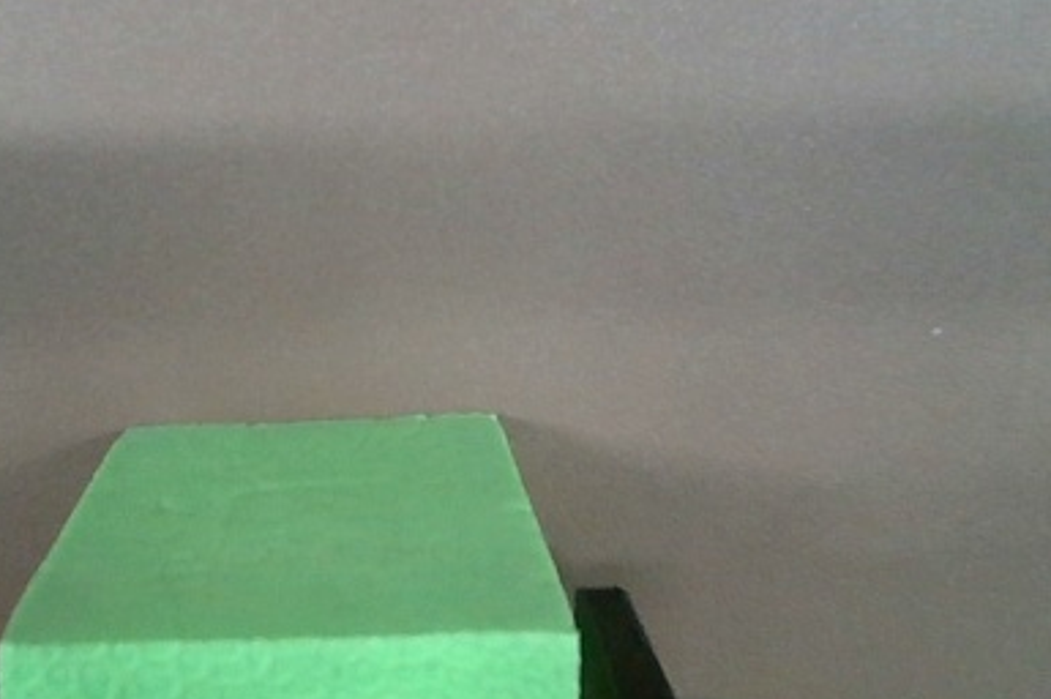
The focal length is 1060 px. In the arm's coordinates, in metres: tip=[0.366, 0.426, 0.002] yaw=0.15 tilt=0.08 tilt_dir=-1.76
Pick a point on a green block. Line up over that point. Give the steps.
Green block: at (293, 653)
Going straight down, the gripper lands at: (335, 621)
Gap right in the picture ~ 0.000 m
Gap up in the picture ~ 0.027 m (measured parallel to the ground, though from here the point appears below the landing spot)
Picture right, in the arm's axes = (cos(yaw), sin(yaw)) = (cos(0.15), sin(0.15)) = (0.989, 0.149)
Picture up, in the arm's axes = (-sin(yaw), cos(yaw)) = (-0.149, 0.989)
Move = gap right * picture right + gap up * picture up = 0.000 * (0.989, 0.149) + 0.027 * (-0.149, 0.989) = (-0.004, 0.027) m
New position = tip + move = (0.366, 0.426) + (-0.004, 0.027) = (0.362, 0.453) m
Length of the move = sqrt((-0.004)**2 + 0.027**2) = 0.027 m
Lined up already (within 0.02 m)? 0.027 >= 0.02, so no
